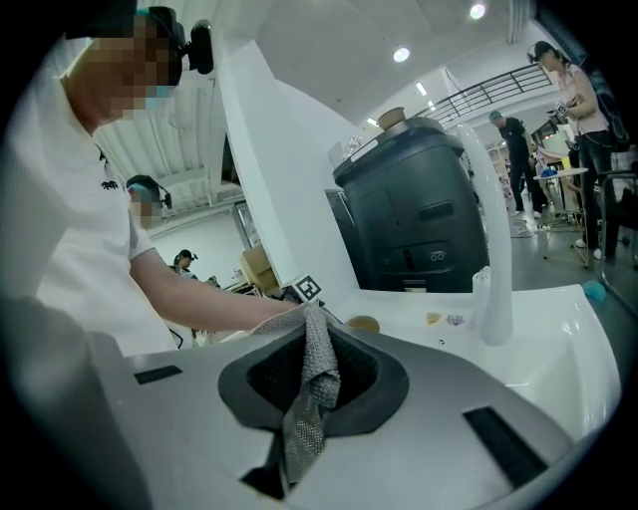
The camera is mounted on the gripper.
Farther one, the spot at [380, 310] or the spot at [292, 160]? The farther one is the spot at [292, 160].
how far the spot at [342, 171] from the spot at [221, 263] Roughly 3.148 metres.
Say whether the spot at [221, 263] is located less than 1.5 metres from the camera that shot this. No
